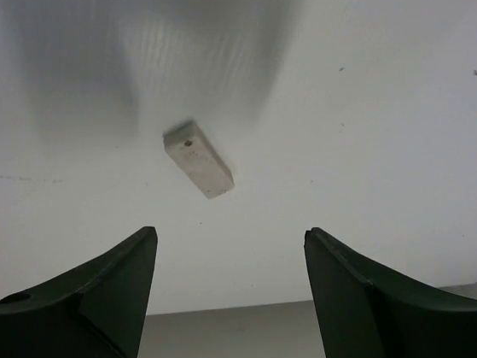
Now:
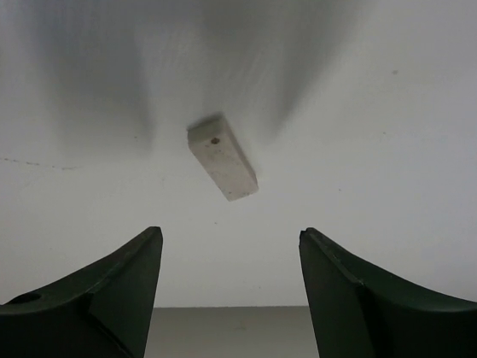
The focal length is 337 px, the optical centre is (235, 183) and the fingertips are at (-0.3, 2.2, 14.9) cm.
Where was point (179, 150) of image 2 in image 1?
[157, 155]
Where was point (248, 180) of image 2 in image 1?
[224, 178]
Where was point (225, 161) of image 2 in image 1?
[200, 162]
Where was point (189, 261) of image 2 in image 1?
[178, 263]
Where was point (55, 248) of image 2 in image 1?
[48, 260]
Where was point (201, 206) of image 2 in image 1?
[184, 207]
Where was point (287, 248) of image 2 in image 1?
[269, 246]
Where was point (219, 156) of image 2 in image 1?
[194, 157]
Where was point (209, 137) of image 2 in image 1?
[183, 140]
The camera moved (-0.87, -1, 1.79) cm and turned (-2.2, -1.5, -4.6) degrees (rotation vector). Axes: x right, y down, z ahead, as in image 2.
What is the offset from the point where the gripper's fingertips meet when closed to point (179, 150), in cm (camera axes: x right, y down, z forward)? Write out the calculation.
Match in image 1: (157, 155)
Lens distortion: small
Corrected for the turn = (157, 155) rotated by (2.2, 1.5, 4.6) degrees = (169, 136)
Parallax in y = 136 - 150 = -14 px
Pixels from centre = 136 - 183 = -47 px
Depth = (focal length * move down - pixels from centre * move ahead) / parallax = (337 * (-1) - (-47) * 1.79) / (-14) = (-337 - (-84.13)) / (-14) = -252.87 / (-14) = 18.1 cm
Right of the camera = (x - centre x) * depth / focal length = (179 - 235) * 18.1 / 337 = -3.0 cm
Down from the camera = (y - centre y) * depth / focal length = (150 - 183) * 18.1 / 337 = -1.8 cm
Offset = (right, down, depth) - fingertips = (-3.0, -1.8, 18.1) - (-0.3, 2.2, 14.9) = (-2.7, -4.0, 3.2) cm
Would the fingertips close on that exact spot? no
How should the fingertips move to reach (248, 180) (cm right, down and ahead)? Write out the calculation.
Match in image 1: (224, 178)
Lens distortion: small
Corrected for the turn = (224, 178) rotated by (2.2, 1.5, 4.6) degrees = (234, 165)
Parallax in y = 165 - 180 = -15 px
Pixels from centre = 165 - 183 = -18 px
Depth = (focal length * move down - pixels from centre * move ahead) / parallax = (337 * (-1) - (-18) * 1.79) / (-15) = (-337 - (-32.22)) / (-15) = -304.78 / (-15) = 20.3 cm
Right of the camera = (x - centre x) * depth / focal length = (248 - 235) * 20.3 / 337 = 0.8 cm
Down from the camera = (y - centre y) * depth / focal length = (180 - 183) * 20.3 / 337 = -0.2 cm
Offset = (right, down, depth) - fingertips = (0.8, -0.2, 20.3) - (-0.3, 2.2, 14.9) = (1.1, -2.4, 5.4) cm
Would the fingertips close on that exact spot? no
